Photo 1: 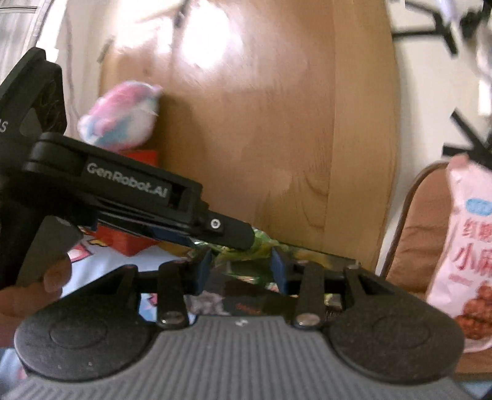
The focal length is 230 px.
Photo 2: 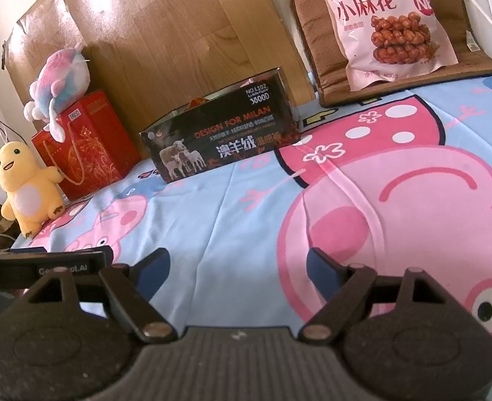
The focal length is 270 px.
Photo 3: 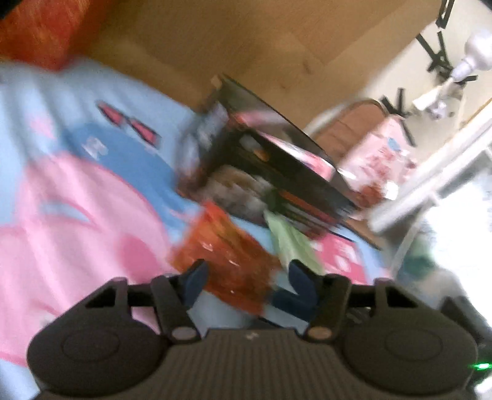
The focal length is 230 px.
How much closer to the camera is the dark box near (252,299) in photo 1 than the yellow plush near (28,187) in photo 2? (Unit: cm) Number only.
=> 23.1
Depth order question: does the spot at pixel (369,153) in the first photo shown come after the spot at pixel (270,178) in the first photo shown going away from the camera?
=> no
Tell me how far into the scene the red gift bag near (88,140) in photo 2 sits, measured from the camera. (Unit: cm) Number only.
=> 47.9
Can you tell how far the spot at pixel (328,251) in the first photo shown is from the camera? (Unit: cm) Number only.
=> 32.3
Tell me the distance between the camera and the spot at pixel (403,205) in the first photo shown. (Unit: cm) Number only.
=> 25.8
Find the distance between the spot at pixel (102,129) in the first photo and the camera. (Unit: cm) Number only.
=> 32.0
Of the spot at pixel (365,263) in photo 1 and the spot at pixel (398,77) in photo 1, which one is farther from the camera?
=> spot at pixel (365,263) in photo 1
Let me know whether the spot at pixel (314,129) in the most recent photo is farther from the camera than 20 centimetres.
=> yes
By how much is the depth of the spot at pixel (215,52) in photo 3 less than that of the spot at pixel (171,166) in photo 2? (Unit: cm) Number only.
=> 8.1
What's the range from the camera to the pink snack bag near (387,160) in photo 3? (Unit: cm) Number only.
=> 39.1
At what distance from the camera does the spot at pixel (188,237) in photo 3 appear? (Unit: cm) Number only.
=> 16.1
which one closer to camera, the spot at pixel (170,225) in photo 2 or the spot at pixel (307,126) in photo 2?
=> spot at pixel (170,225) in photo 2
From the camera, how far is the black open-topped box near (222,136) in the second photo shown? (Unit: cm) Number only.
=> 31.9
